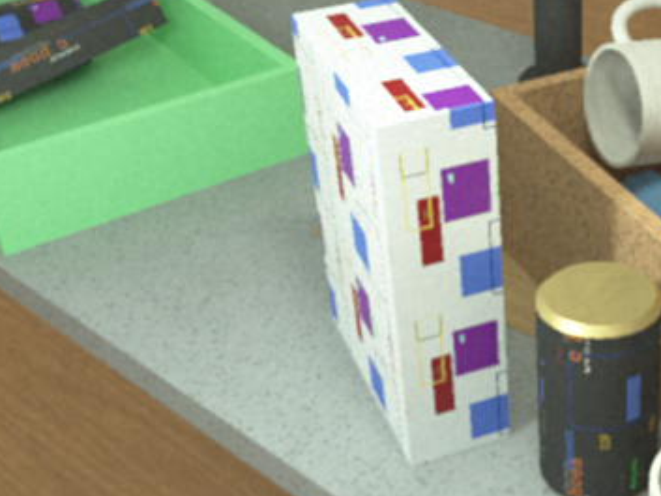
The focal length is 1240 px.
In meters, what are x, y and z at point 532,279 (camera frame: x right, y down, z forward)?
(0.140, 0.022, 0.849)

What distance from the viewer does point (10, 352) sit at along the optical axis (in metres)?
2.028

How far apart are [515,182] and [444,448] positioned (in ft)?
0.695

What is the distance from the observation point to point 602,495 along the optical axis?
64.9 centimetres

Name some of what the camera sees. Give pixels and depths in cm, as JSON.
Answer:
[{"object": "can", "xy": [598, 380], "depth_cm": 60.8}, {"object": "box", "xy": [49, 51], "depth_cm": 114.2}]

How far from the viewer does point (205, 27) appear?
1.146 metres

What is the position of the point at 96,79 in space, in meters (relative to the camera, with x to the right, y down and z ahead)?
(-0.217, -0.158, 1.212)

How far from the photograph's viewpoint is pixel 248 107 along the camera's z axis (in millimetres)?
1003

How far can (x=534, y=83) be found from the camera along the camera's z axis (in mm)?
838

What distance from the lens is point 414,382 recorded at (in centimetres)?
67.6

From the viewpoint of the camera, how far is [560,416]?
0.633 m

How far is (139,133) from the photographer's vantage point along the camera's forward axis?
967 millimetres
